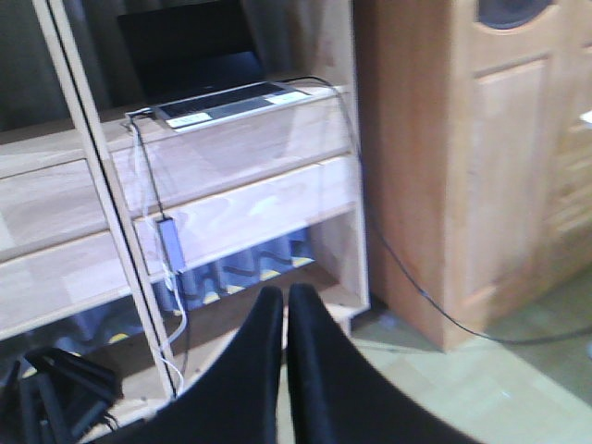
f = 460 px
What's the range from the camera to pixel (552, 43)? Around 1096 millimetres.
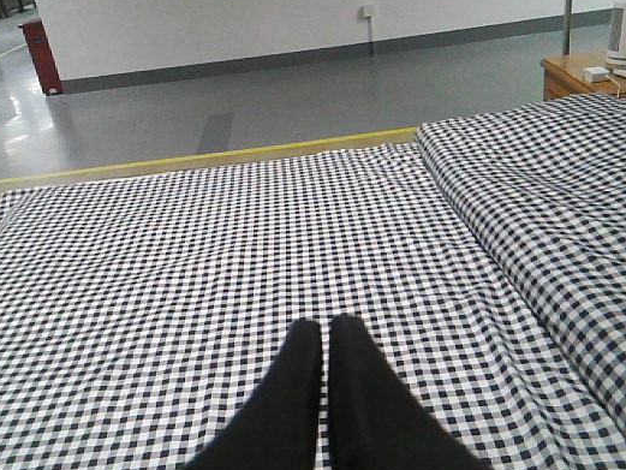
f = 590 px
What's the range from the camera to pixel (87, 327)? Around 945 millimetres.
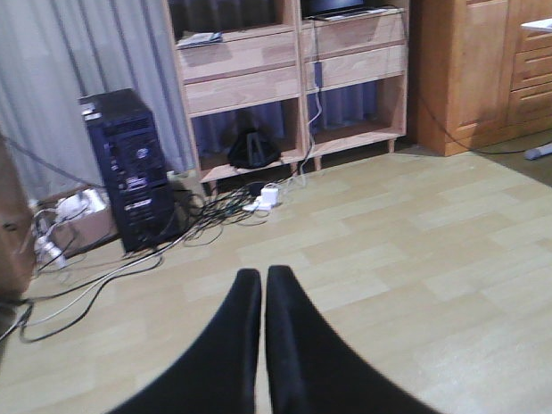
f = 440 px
What's the range from the camera to pixel (33, 184)? Around 2310 millimetres.
